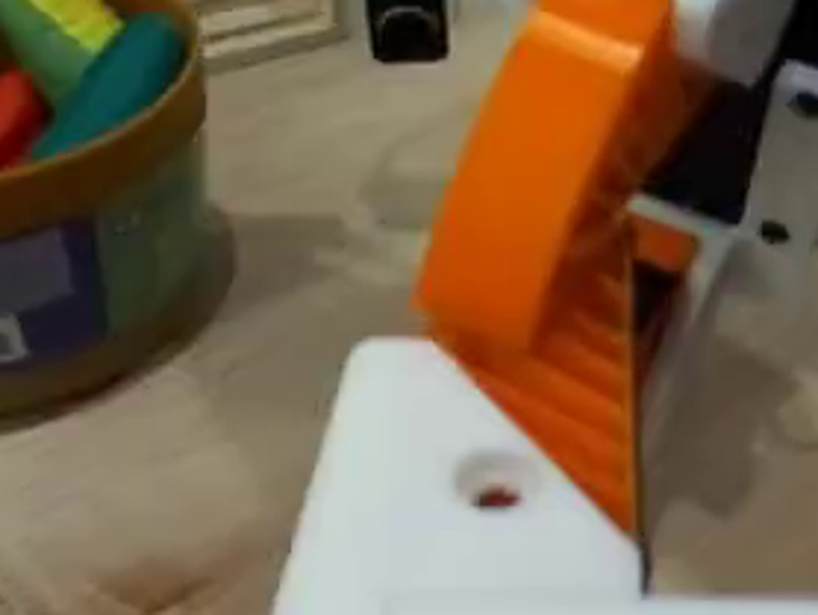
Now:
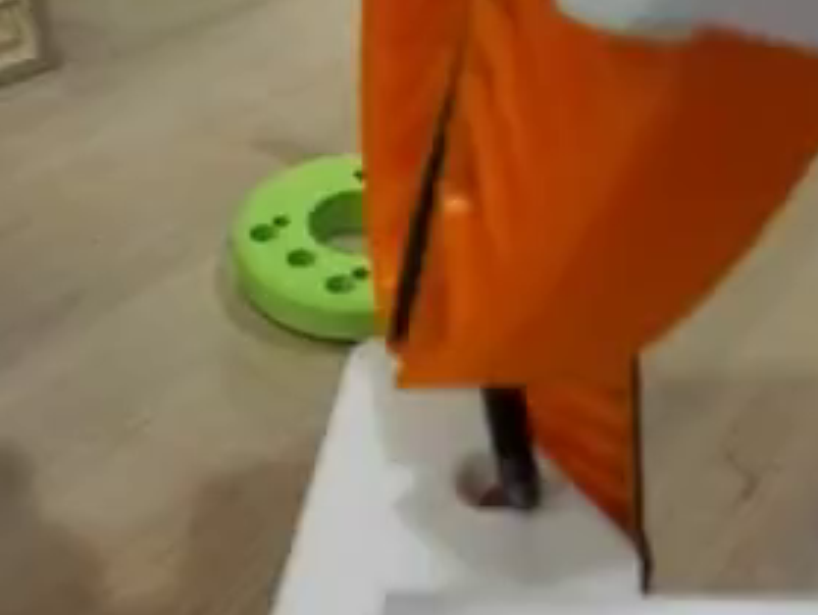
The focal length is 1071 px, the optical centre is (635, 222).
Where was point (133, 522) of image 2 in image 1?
hidden
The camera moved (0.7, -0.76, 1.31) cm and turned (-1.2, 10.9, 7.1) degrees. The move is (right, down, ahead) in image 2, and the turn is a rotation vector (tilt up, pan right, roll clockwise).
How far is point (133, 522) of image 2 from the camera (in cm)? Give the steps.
Same point in image 1: hidden, so can't triangulate
Depth ≈ 30.8 cm
